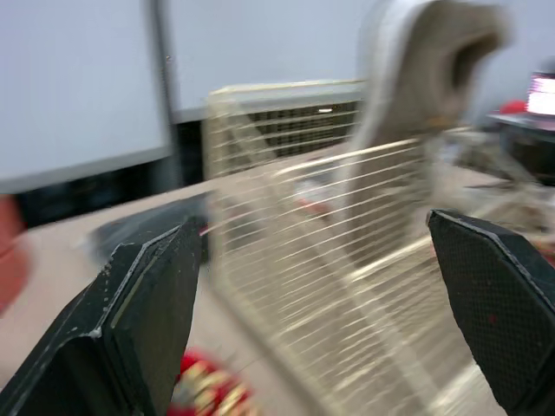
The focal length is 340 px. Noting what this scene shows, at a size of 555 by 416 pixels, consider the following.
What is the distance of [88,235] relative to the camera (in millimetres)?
463

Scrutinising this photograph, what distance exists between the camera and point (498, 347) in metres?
0.069

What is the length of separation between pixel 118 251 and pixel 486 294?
7.8 cm

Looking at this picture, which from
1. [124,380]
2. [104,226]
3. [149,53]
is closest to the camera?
[124,380]

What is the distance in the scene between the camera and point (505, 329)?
0.067 metres

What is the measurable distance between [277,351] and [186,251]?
247mm

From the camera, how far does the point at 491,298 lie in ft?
0.232

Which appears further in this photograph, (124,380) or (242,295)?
(242,295)

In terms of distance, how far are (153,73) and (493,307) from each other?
76.9cm

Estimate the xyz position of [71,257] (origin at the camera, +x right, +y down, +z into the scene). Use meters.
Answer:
(-0.257, 0.063, 0.414)

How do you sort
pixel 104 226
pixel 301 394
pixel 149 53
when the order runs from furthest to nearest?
1. pixel 149 53
2. pixel 104 226
3. pixel 301 394

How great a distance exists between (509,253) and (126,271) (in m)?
0.076

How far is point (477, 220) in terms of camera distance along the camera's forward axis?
8.6 centimetres

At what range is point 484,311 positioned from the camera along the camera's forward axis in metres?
0.074

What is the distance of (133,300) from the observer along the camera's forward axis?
6.1cm

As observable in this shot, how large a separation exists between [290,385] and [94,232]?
0.346 m

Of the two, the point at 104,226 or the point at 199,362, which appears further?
the point at 104,226

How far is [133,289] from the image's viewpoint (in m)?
0.063

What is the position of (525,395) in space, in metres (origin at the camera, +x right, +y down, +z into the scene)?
(0.046, 0.035, 0.062)

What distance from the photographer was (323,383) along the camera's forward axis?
0.267 metres

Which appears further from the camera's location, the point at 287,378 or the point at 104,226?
the point at 104,226

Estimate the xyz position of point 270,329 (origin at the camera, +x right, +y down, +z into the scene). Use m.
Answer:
(-0.009, 0.116, 0.318)

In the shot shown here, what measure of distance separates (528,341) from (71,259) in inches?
18.22
